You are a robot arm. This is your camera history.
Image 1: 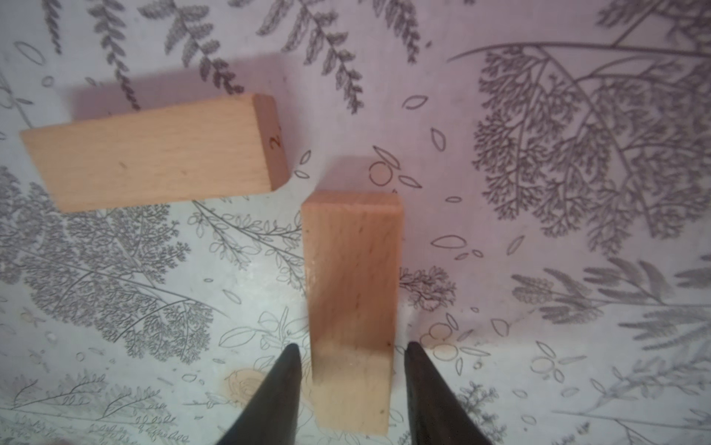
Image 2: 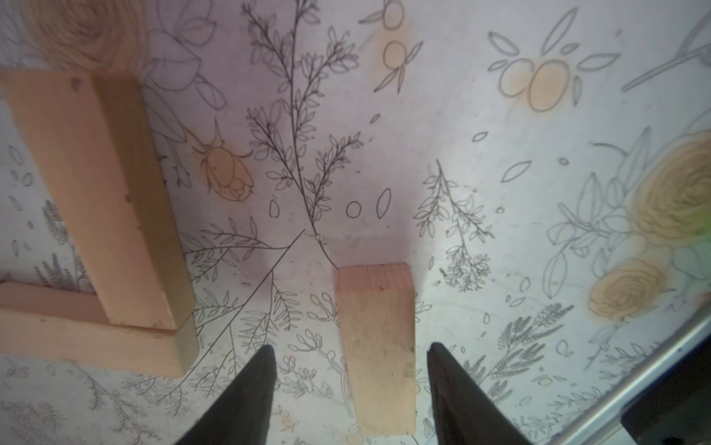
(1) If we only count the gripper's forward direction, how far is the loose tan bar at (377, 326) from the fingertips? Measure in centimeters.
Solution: 0.6 cm
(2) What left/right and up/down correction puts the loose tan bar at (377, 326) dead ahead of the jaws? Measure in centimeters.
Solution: 0.9 cm to the right / 1.0 cm up
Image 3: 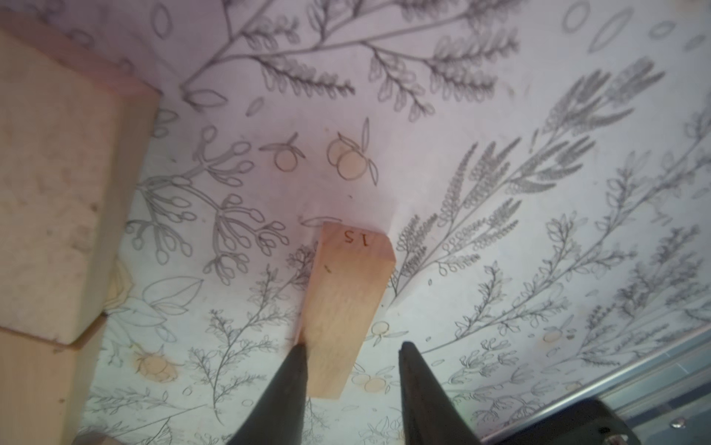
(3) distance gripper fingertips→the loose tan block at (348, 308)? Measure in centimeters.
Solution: 2.3 cm
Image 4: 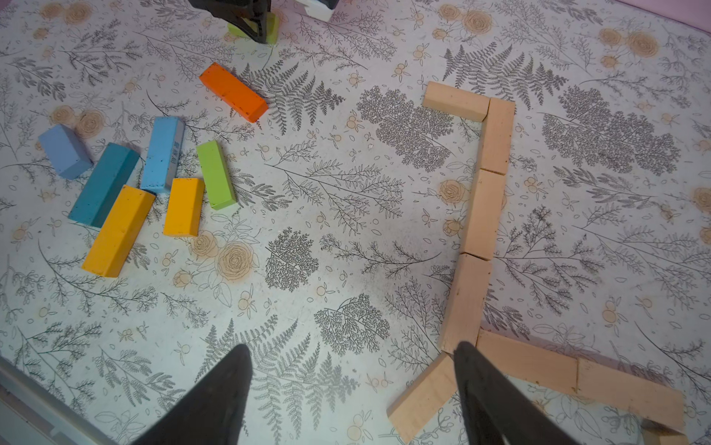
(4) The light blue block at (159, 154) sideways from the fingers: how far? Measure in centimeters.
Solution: 22.5 cm to the left
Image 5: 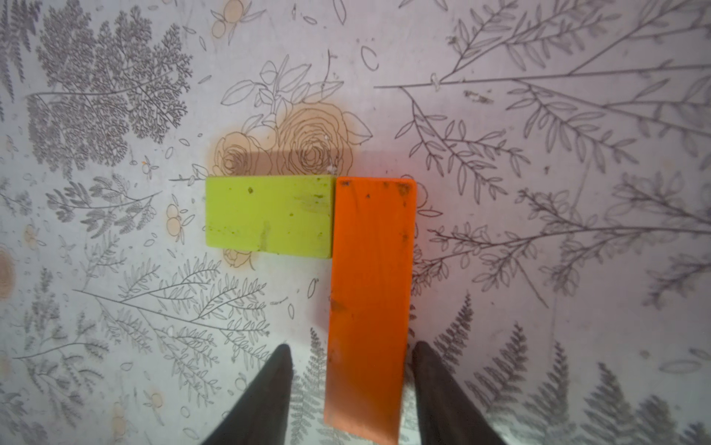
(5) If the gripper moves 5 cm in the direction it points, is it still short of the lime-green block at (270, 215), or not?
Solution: no
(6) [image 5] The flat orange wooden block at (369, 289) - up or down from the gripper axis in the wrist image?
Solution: up
